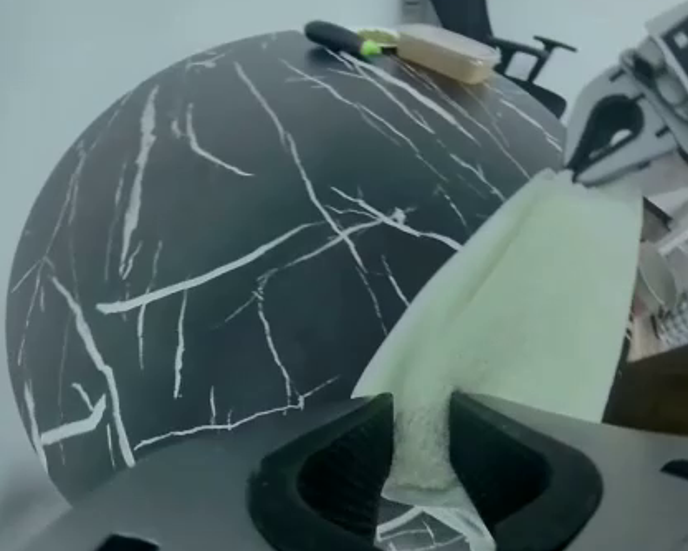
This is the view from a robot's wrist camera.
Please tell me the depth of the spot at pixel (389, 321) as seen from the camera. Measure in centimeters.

Estimated at 14.4 centimeters.

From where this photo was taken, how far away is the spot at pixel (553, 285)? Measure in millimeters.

I'd say 108 millimeters.

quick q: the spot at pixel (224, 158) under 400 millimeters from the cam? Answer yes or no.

Yes.

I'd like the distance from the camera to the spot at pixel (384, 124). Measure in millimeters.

The spot at pixel (384, 124) sits about 240 millimeters away.

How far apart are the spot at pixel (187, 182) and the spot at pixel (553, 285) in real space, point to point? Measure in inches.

I'd say 11.8 inches.

